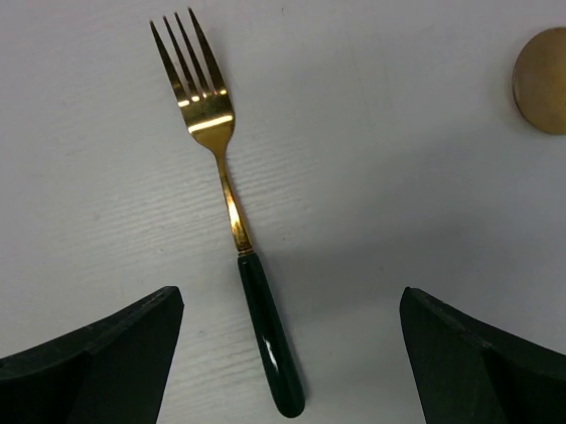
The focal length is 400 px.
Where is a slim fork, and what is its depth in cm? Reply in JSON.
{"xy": [238, 223], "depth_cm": 18.6}
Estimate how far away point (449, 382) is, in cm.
10.1
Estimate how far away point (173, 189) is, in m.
0.19
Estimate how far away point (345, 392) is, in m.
0.20
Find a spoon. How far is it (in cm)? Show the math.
Pixel: (560, 81)
Opposite edges: (558, 27), (565, 133)
Size in the image = √((565 − 558)² + (133 − 27)²) = 106 px
True size ≈ 4.4 cm
Depth = focal length × true size ÷ size in the image = 400 × 4.4 ÷ 106 = 16.6 cm
